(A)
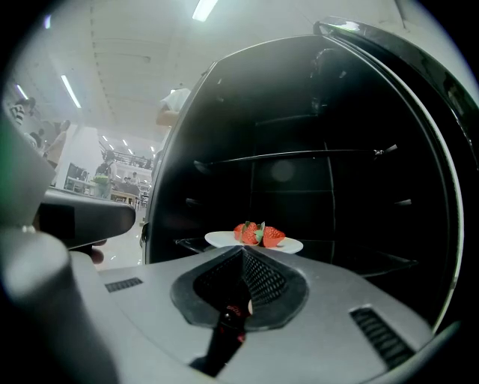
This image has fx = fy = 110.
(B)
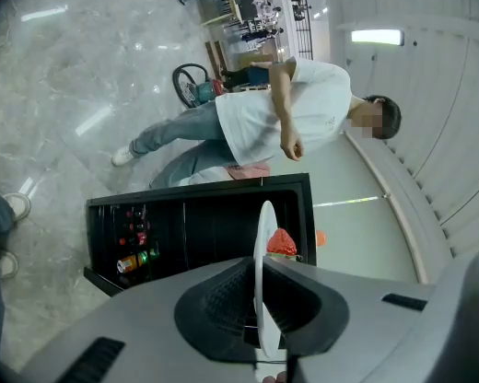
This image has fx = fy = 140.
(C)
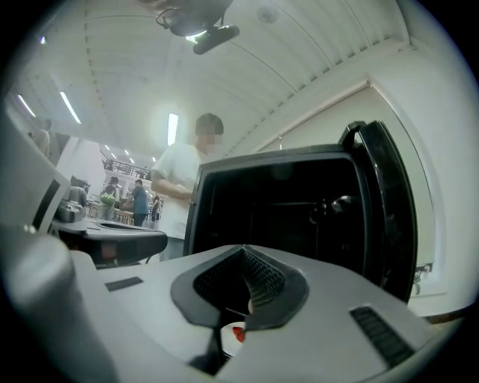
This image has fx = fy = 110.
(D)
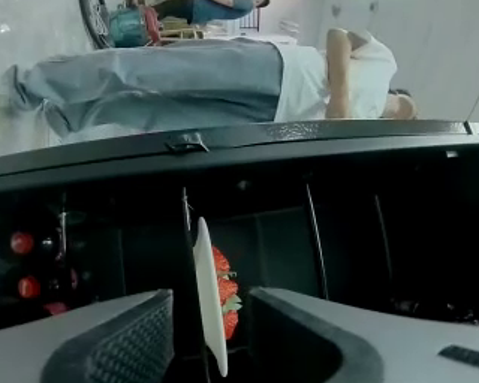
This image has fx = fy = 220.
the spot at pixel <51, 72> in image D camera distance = 41.7 cm.
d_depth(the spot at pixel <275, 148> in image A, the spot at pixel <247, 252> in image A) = 31.5 cm.
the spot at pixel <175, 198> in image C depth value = 51.8 cm.
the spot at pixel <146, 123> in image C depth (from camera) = 197.7 cm.
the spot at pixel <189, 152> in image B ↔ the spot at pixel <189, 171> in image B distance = 11.3 cm.
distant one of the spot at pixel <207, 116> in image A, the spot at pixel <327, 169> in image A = The spot at pixel <327, 169> in image A.
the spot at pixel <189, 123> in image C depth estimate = 212.0 cm.
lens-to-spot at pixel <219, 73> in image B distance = 217.5 cm.
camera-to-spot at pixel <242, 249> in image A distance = 10.0 cm.
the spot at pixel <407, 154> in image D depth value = 22.9 cm.
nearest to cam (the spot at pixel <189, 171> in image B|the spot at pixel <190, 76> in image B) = The spot at pixel <189, 171> in image B.
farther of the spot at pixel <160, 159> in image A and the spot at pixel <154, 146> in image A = The spot at pixel <154, 146> in image A.
